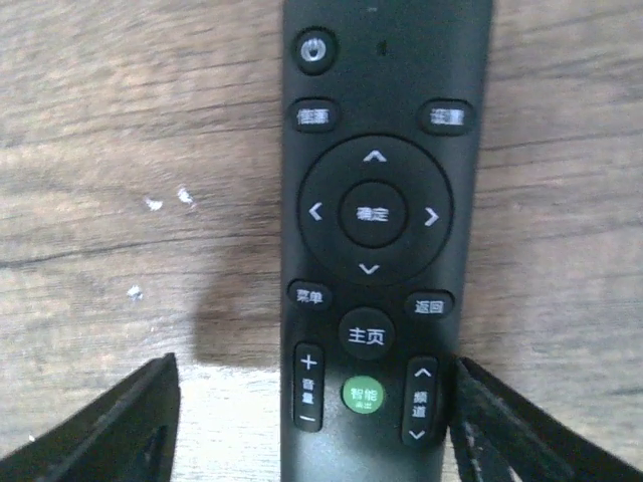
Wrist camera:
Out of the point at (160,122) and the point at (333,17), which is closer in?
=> The point at (333,17).
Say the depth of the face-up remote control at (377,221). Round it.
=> The camera is 7cm from the face-up remote control at (377,221).
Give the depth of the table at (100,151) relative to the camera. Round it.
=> Roughly 10cm.
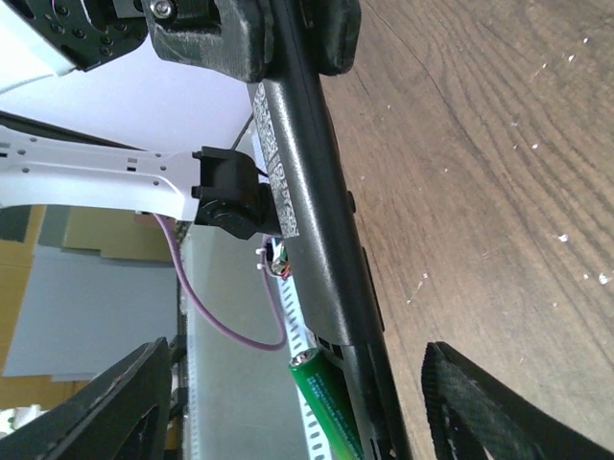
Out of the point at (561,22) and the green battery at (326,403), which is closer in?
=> The green battery at (326,403).
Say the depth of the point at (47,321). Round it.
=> The camera is 275cm from the point at (47,321).
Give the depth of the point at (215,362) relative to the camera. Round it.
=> Roughly 65cm.
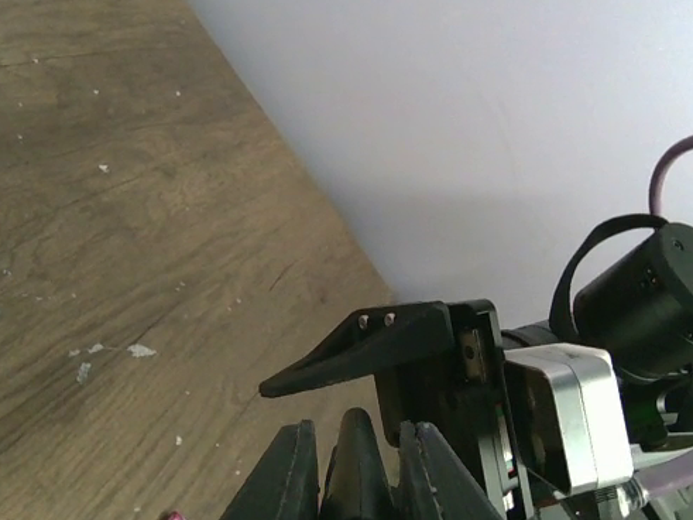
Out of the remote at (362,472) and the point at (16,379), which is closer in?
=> The remote at (362,472).
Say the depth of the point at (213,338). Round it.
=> The camera is 48cm from the point at (213,338).
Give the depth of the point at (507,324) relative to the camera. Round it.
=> Roughly 83cm.
